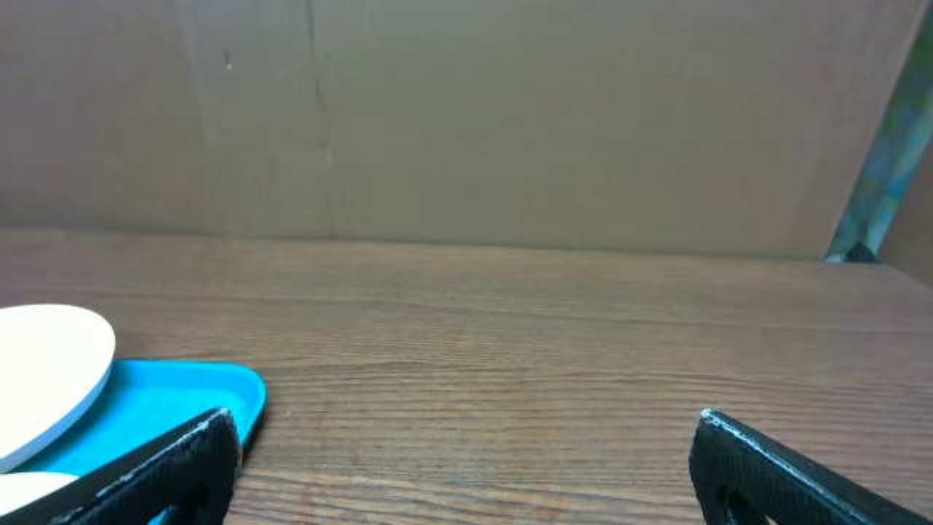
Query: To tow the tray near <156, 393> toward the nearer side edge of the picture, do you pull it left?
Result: Yes.
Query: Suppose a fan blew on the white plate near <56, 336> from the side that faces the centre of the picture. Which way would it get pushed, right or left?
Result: Left.
